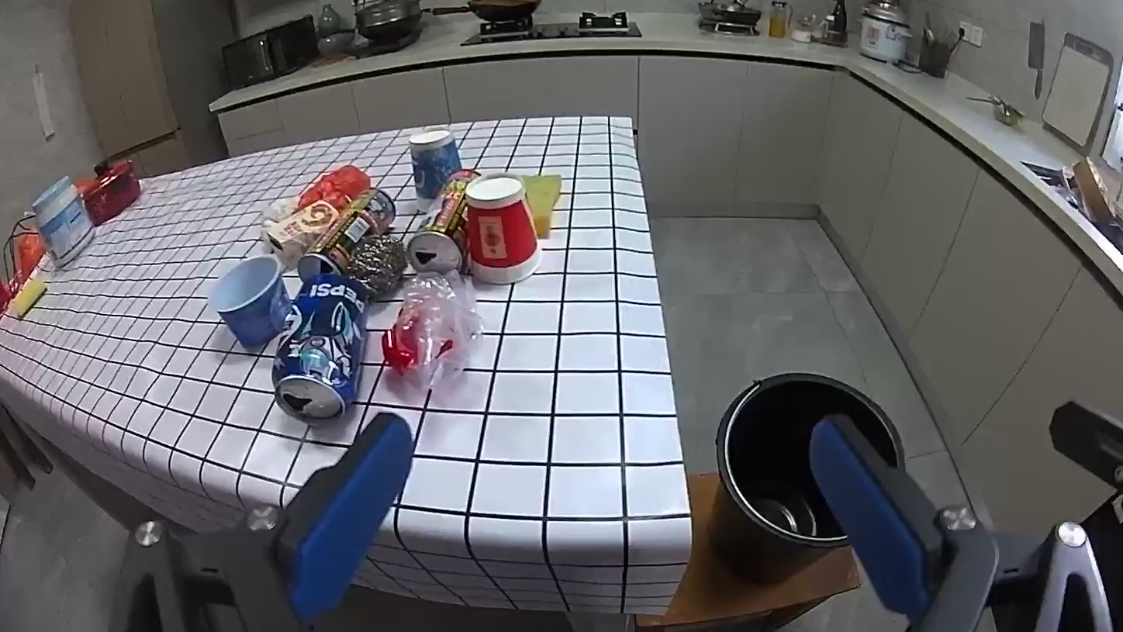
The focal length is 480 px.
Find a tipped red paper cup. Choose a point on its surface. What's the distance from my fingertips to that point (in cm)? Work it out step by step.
Where the fingertips would meet: at (605, 405), depth ~ 13.1 cm
Tipped red paper cup: at (501, 230), depth ~ 39.2 cm
Forward = object depth - fingertip depth = 39.2 - 13.1 = 26.1 cm
Right of the fingertips ~ -8.8 cm
Down from the fingertips ~ -7.8 cm
Straight-line distance = sqrt(forward**2 + right**2 + down**2) = sqrt(26.1**2 + (-8.8)**2 + (-7.8)**2) = 28.6 cm
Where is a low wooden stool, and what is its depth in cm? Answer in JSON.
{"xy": [737, 591], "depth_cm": 56.3}
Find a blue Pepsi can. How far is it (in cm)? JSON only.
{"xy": [323, 350], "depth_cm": 27.4}
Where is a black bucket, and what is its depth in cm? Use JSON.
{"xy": [757, 529], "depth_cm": 43.9}
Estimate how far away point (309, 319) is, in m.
0.298
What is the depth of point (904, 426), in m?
1.224
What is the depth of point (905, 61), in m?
1.718
